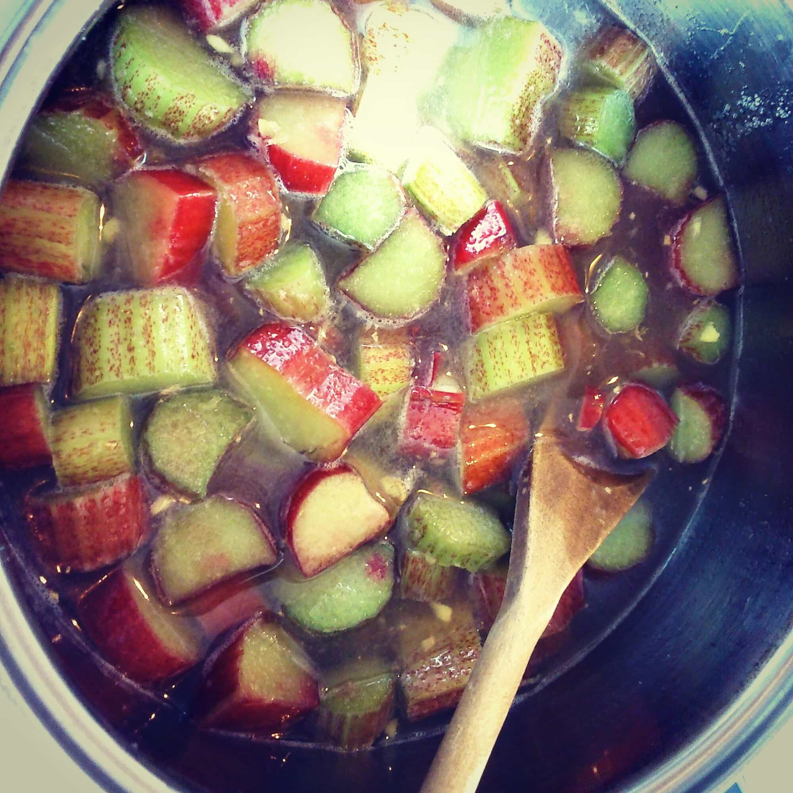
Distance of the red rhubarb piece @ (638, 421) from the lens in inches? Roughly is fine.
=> 12 inches
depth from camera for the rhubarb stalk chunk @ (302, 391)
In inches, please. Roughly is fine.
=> 11 inches
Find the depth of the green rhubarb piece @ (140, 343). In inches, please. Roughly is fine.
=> 10 inches
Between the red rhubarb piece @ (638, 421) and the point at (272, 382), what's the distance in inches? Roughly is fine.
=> 4 inches
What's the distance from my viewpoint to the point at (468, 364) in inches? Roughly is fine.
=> 11 inches
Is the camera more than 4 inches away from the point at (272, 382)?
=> yes
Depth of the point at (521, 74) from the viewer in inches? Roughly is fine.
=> 11 inches
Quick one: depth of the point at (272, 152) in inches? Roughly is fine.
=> 11 inches
